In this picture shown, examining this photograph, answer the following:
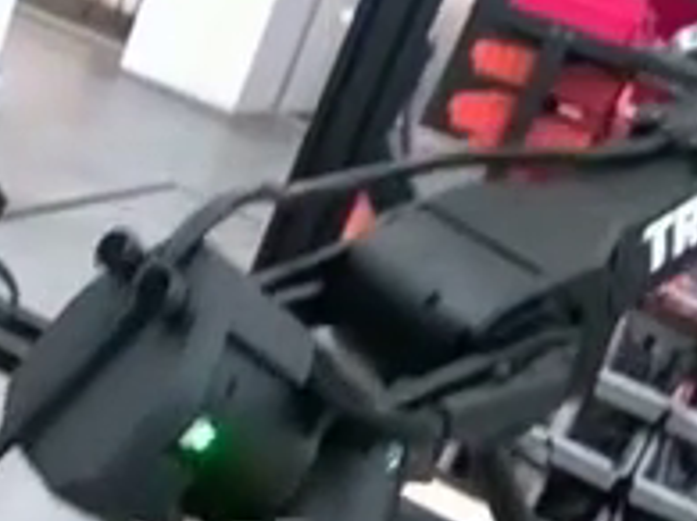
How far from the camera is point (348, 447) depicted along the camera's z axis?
345mm

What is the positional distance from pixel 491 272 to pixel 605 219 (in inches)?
1.84

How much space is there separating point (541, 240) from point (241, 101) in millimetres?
4551

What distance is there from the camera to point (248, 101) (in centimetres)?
486.3

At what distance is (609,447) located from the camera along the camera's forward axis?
2202 mm

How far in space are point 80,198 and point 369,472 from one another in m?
3.35

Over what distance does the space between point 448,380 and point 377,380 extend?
2.2 cm

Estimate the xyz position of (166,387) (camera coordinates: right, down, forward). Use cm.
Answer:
(-4.7, 3.2, 29.0)

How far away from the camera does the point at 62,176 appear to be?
12.082 feet

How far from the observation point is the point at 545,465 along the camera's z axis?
2.19 metres

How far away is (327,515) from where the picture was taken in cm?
33.8

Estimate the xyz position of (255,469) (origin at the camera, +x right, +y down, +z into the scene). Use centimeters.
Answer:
(-2.6, 5.7, 31.3)

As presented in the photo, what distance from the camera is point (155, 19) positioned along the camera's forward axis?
15.887ft

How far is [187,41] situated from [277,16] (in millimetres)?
380

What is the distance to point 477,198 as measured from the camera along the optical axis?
0.39 m

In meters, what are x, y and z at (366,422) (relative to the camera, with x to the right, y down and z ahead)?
(0.004, 0.047, 0.337)

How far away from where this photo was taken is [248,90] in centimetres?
484.9
